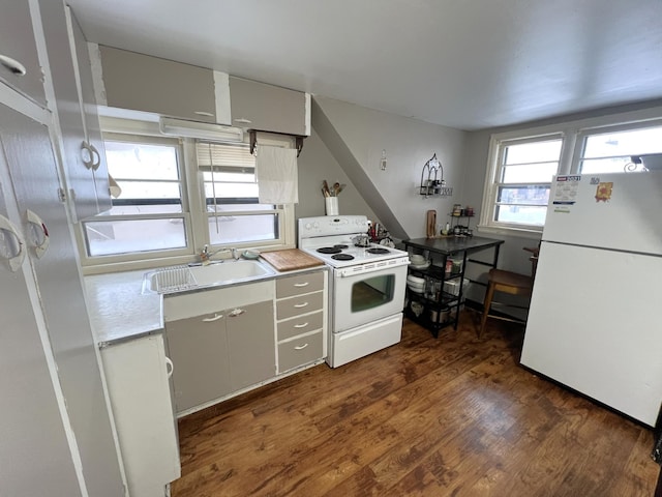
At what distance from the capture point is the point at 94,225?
72.0 inches

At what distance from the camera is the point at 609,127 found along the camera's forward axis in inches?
91.7

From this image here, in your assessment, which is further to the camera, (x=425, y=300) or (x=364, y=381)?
(x=425, y=300)

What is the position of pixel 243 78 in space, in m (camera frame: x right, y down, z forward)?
(-0.62, -1.20, 1.85)

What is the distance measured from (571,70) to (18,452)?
275 centimetres

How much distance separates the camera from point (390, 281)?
2449 mm

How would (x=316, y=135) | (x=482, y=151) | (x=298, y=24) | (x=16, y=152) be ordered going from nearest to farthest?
1. (x=16, y=152)
2. (x=298, y=24)
3. (x=316, y=135)
4. (x=482, y=151)

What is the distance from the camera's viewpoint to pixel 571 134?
8.34ft

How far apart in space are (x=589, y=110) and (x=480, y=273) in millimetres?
1900

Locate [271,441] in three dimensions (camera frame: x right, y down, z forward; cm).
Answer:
(-36, 118, 159)

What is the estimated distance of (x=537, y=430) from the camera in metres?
1.70

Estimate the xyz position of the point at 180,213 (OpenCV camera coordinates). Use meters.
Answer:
(-1.19, -0.27, 2.06)

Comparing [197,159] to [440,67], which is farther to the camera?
[197,159]

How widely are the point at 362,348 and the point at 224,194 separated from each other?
1816mm

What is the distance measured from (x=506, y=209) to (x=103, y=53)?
151 inches

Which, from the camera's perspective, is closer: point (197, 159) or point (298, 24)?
point (298, 24)

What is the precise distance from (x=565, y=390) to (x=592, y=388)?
181mm

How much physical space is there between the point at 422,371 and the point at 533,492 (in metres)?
0.95

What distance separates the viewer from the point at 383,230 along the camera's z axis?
10.2 ft

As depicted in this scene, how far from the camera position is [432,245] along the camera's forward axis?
275 cm

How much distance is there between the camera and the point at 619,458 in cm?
153

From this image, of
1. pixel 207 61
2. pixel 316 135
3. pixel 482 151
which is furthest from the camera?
pixel 482 151

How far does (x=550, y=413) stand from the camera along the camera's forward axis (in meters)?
1.83
